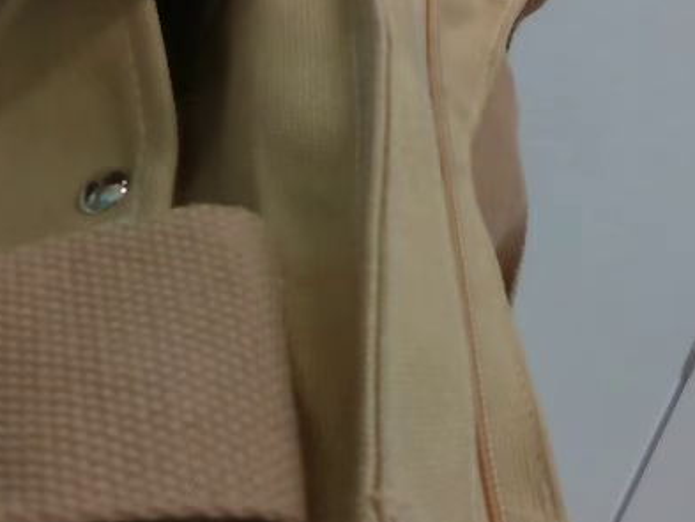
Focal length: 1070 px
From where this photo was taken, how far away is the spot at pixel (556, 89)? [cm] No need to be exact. 62 centimeters
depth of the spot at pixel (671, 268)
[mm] 545 millimeters
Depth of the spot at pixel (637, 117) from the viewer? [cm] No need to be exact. 58 centimeters
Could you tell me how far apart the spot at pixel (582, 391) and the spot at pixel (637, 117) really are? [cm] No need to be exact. 15 centimeters
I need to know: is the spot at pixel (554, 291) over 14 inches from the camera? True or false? true
